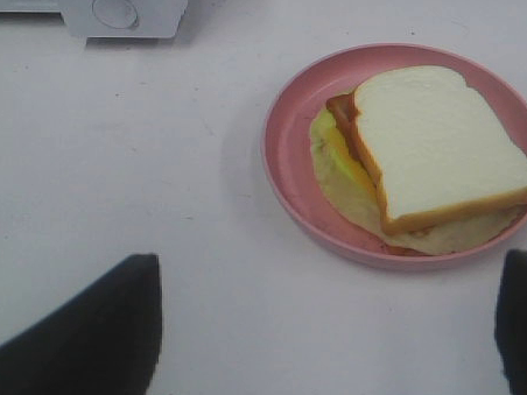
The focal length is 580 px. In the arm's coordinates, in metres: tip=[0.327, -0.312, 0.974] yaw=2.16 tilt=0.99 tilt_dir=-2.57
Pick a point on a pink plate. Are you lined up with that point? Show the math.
Pink plate: pixel (295, 159)
Spot straight below the gripper: below the picture
Error right in the picture ~ -0.014 m
Error up in the picture ~ 0.206 m
Picture right, in the arm's axes = (cos(yaw), sin(yaw)) = (cos(2.16), sin(2.16)) = (-0.556, 0.831)
Picture up, in the arm's axes = (-sin(yaw), cos(yaw)) = (-0.831, -0.556)
Move = error right * picture right + error up * picture up = -0.014 * (-0.556, 0.831) + 0.206 * (-0.831, -0.556) = (-0.163, -0.126) m
New position = tip + move = (0.327, -0.312) + (-0.163, -0.126) = (0.164, -0.438) m
Length of the move = sqrt((-0.163)**2 + (-0.126)**2) = 0.206 m
Lined up (within 0.02 m)? 0.206 >= 0.02, so no
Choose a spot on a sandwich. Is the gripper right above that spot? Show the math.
Sandwich: pixel (429, 156)
Spot straight below the gripper: below the picture
Error right in the picture ~ 0.078 m
Error up in the picture ~ 0.176 m
Picture right, in the arm's axes = (cos(yaw), sin(yaw)) = (cos(2.16), sin(2.16)) = (-0.556, 0.831)
Picture up, in the arm's axes = (-sin(yaw), cos(yaw)) = (-0.831, -0.556)
Move = error right * picture right + error up * picture up = 0.078 * (-0.556, 0.831) + 0.176 * (-0.831, -0.556) = (-0.190, -0.033) m
New position = tip + move = (0.327, -0.312) + (-0.190, -0.033) = (0.137, -0.345) m
Length of the move = sqrt((-0.190)**2 + (-0.033)**2) = 0.193 m
Lined up (within 0.02 m)? 0.193 >= 0.02, so no
